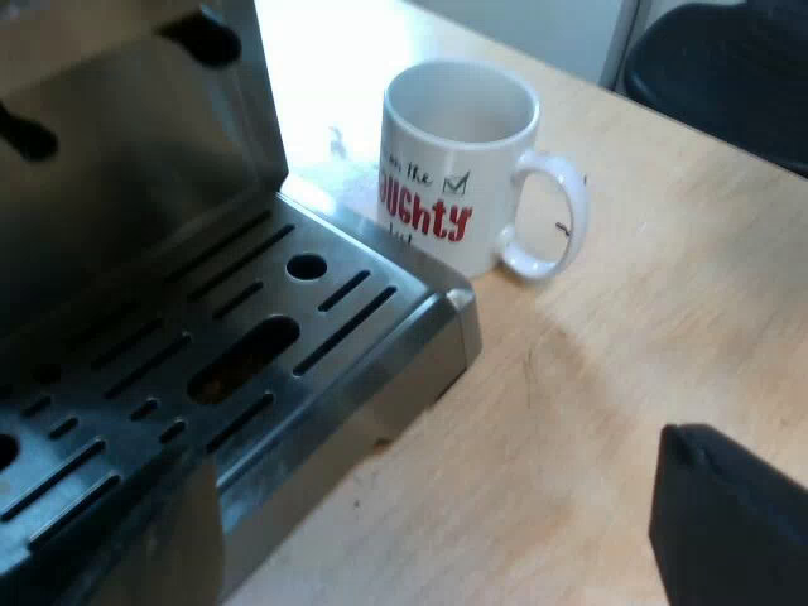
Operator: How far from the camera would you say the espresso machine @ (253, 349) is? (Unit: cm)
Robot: around 32.4 centimeters
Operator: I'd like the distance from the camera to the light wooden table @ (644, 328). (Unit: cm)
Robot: around 42.3 centimeters
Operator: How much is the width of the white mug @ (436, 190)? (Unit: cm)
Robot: around 10.3 centimeters
